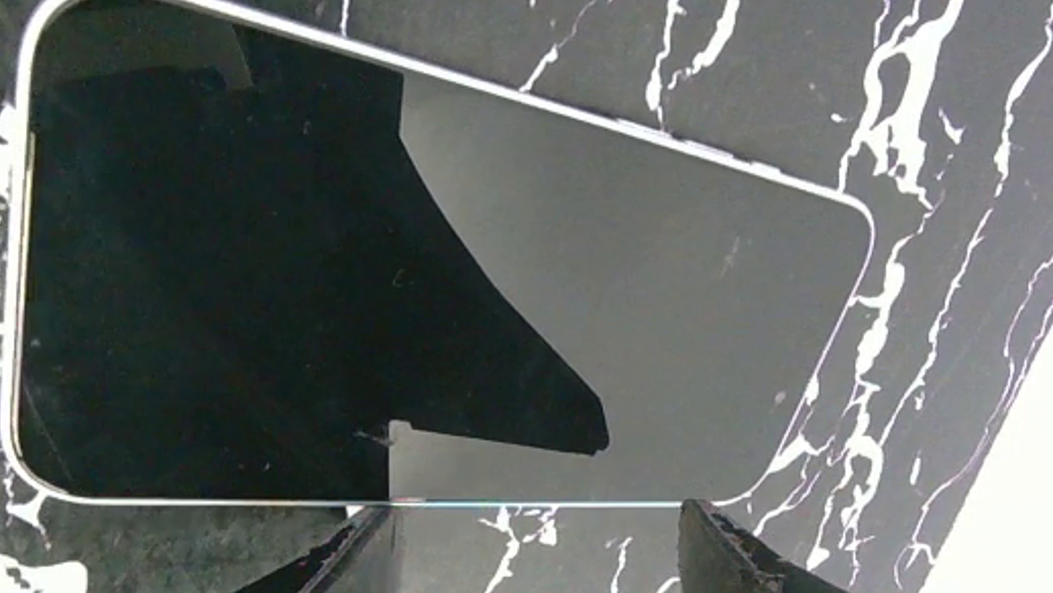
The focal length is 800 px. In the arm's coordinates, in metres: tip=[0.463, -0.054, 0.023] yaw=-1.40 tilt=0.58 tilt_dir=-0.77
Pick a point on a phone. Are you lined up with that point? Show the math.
Phone: at (322, 267)
Going straight down, the gripper lands at: (503, 472)
Offset right in the image ≈ -0.029 m
Offset up in the image ≈ 0.050 m
Image right, in the arm's axes = (cos(yaw), sin(yaw)) = (cos(-1.40), sin(-1.40)) = (0.170, -0.985)
Image up, in the arm's axes = (-sin(yaw), cos(yaw)) = (0.985, 0.170)
Move = offset right × image right + offset up × image up = -0.029 × (0.170, -0.985) + 0.050 × (0.985, 0.170) = (0.044, 0.037) m
Target = tip + move = (0.463, -0.054) + (0.044, 0.037) = (0.507, -0.017) m
Distance to move = √(0.044² + 0.037²) = 0.057 m
Lined up (within 0.02 m)? 0.057 ≥ 0.02, so no
